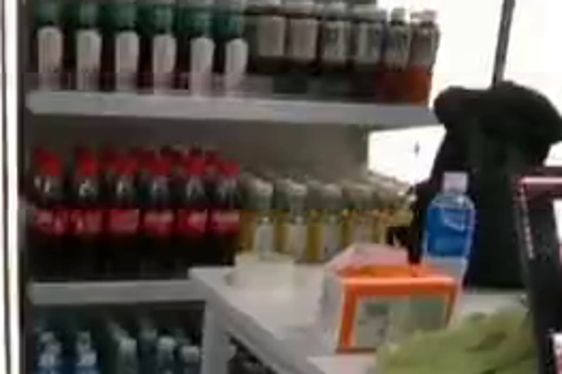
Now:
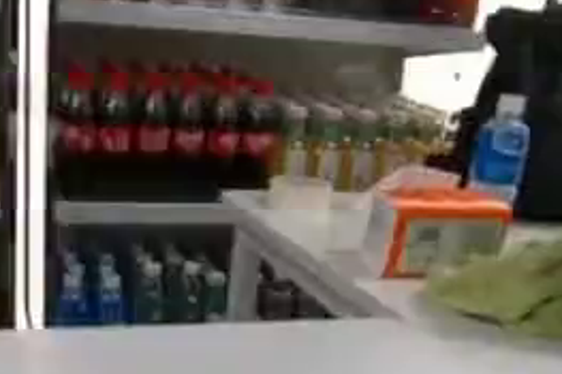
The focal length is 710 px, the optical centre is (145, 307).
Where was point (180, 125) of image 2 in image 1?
[149, 205]
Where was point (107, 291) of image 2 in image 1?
[84, 369]
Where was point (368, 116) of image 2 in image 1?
[332, 191]
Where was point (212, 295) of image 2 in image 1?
[187, 371]
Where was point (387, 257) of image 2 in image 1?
[340, 333]
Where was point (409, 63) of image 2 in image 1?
[372, 136]
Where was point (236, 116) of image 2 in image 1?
[203, 195]
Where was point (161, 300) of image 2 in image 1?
out of view
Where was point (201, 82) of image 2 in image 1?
[170, 164]
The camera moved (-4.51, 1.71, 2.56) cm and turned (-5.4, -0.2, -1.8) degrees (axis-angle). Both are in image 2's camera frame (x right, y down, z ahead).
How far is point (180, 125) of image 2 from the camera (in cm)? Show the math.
Match in image 1: (149, 205)
Lens distortion: small
Without the rotation = (149, 205) rotated by (5.4, 0.2, 1.8) degrees = (156, 136)
Disparity in x = 156 - 180 = -24 px
Pixels from centre = 156 - 145 = 11 px
Depth = (focal length · move right - pixels from centre · move ahead) / disparity = (710 · (-4.51) - 11 · 2.56) / (-24) = (-3202.1 - 28.16) / (-24) = -3230.26 / (-24) = 134.6 cm
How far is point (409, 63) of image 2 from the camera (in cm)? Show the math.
Match in image 1: (372, 136)
Lens distortion: small
Without the rotation = (372, 136) rotated by (5.4, 0.2, 1.8) degrees = (387, 71)
Disparity in x = 387 - 409 = -22 px
Pixels from centre = 387 - 145 = 242 px
Depth = (focal length · move right - pixels from centre · move ahead) / disparity = (710 · (-4.51) - 242 · 2.56) / (-22) = (-3202.1 - 619.52) / (-22) = -3821.62 / (-22) = 173.7 cm
